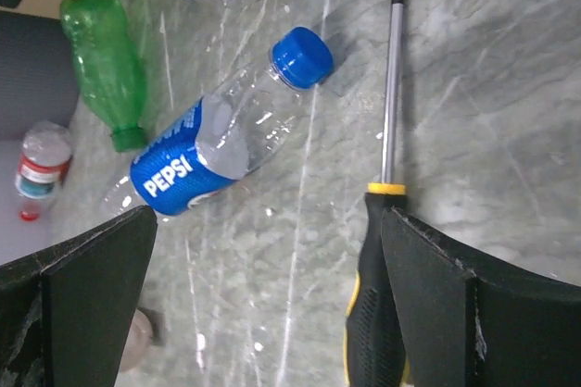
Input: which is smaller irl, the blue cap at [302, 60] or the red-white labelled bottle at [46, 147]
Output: the blue cap
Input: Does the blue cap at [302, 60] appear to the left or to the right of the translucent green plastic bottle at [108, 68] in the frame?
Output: right
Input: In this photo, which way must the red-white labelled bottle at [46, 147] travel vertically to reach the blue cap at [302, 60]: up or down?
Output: up
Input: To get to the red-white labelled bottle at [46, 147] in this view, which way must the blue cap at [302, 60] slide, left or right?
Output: left
